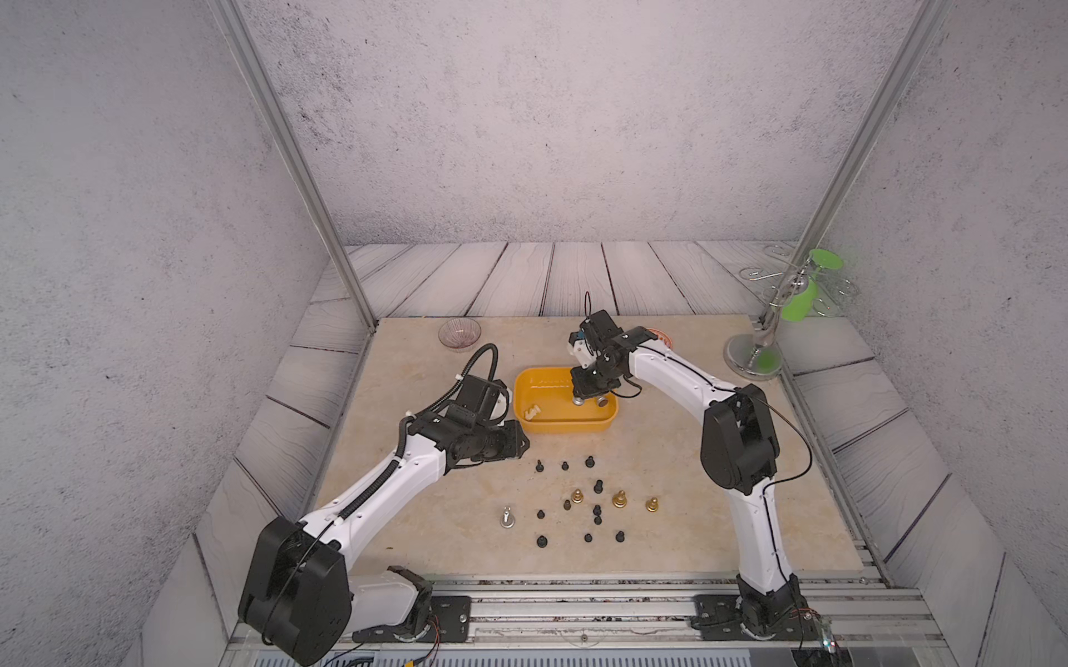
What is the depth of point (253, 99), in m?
0.79
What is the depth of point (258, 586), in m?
0.42
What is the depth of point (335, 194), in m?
0.97
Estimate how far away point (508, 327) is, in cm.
123.1
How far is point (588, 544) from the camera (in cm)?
83.2
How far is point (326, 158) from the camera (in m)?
0.91
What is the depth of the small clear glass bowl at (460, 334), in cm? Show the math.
Edges: (439, 334), (481, 334)
True size ≈ 11.8 cm
Apparent size = 481 - 439 = 42 px
Focal length ≈ 420 px
Distance = focal length * true size / apparent size = 420 * 11.8 / 42 = 118.0 cm
